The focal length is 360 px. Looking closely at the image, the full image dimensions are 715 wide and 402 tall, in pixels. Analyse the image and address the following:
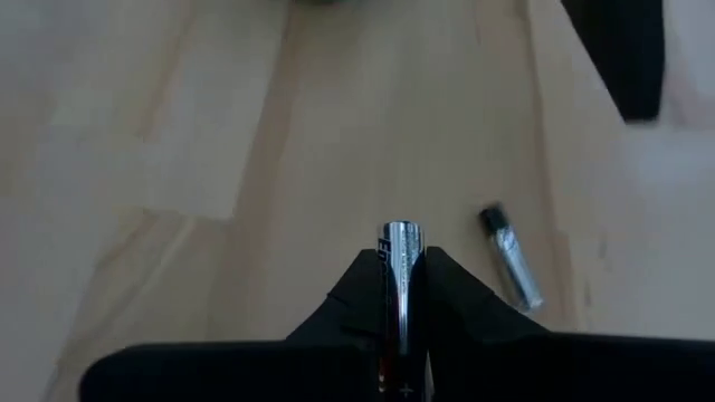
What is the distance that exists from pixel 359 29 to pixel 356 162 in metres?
0.081

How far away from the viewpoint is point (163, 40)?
180 millimetres

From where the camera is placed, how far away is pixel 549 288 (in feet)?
0.478

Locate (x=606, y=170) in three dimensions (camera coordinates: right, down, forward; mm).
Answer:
(116, -15, 170)

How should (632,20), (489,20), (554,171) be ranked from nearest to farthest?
(632,20), (554,171), (489,20)

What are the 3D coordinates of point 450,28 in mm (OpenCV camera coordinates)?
(49, -96, 199)

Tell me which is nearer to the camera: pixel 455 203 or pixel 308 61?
pixel 455 203

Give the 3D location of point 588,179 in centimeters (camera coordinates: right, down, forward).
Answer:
(10.5, -1.1, 16.8)

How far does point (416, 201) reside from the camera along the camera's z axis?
15.6 centimetres

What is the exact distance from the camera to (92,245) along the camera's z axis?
0.453 feet

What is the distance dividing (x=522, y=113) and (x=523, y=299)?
9.2 cm

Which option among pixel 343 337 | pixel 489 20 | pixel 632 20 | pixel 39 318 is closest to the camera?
pixel 343 337

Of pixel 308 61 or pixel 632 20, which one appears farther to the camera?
pixel 308 61

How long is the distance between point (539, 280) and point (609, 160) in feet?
0.246

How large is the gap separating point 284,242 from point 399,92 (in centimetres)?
9.3

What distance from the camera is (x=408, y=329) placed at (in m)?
0.089

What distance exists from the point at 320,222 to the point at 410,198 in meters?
0.040

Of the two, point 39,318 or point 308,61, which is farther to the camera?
point 308,61

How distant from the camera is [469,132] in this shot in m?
0.173

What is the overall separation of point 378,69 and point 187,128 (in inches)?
3.76

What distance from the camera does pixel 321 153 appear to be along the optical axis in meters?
0.162

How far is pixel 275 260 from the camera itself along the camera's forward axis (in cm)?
14.2

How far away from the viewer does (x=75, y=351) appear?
12.4 cm
